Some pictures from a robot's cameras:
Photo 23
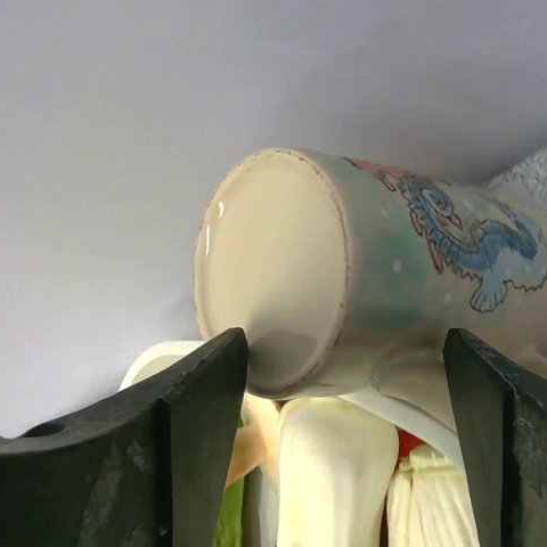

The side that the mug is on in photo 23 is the right.
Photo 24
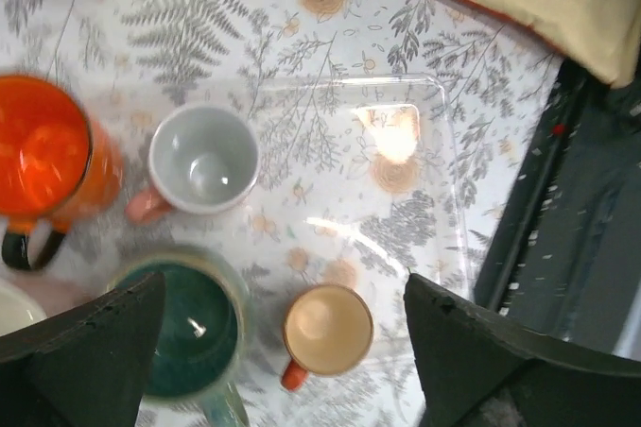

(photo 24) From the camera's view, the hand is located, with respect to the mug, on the right.
